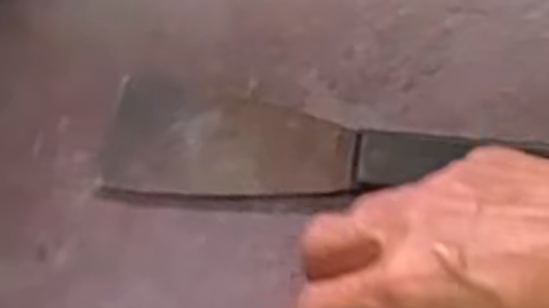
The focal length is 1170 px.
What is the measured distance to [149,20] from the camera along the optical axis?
519 mm

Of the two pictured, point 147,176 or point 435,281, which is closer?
point 435,281

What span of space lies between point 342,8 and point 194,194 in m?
0.106

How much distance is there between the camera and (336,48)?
510 millimetres

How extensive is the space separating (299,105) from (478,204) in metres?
0.136

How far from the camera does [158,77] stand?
507 mm

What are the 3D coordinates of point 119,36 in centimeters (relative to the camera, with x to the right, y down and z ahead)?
(-6.7, -5.1, 51.7)

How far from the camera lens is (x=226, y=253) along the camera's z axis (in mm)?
484

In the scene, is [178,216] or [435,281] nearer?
[435,281]

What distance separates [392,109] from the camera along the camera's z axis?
50.0cm

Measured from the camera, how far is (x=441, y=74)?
50.5 centimetres

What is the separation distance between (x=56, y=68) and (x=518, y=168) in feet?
0.709

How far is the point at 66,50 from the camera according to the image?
51.7cm

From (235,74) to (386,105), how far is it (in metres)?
0.066

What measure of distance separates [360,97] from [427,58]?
35mm

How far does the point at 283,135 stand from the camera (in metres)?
0.490

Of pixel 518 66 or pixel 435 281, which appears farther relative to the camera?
pixel 518 66

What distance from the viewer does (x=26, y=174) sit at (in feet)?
1.647

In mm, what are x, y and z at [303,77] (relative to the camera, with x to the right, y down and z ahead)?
(12, -33, 506)

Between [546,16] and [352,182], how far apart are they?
0.119 m

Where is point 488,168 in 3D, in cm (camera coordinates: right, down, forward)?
(7.4, 0.5, 40.2)
